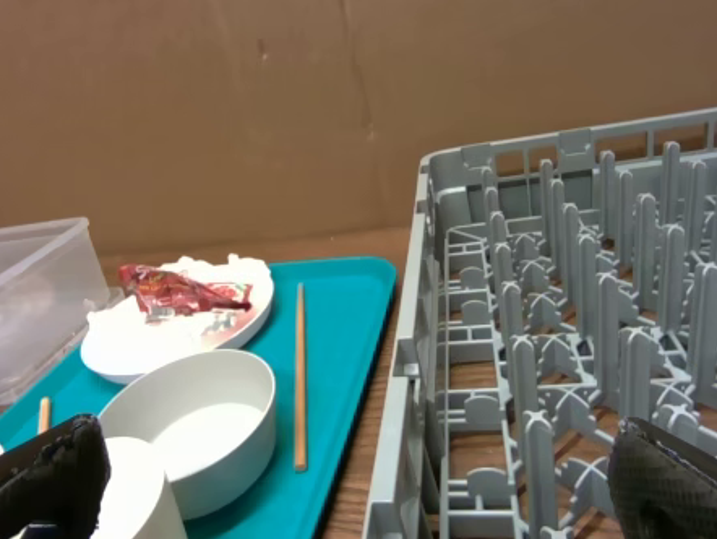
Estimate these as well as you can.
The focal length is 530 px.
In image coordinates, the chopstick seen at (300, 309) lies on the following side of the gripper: left.
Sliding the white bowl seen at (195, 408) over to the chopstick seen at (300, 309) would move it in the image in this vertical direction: up.
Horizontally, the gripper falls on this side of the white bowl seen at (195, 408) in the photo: right
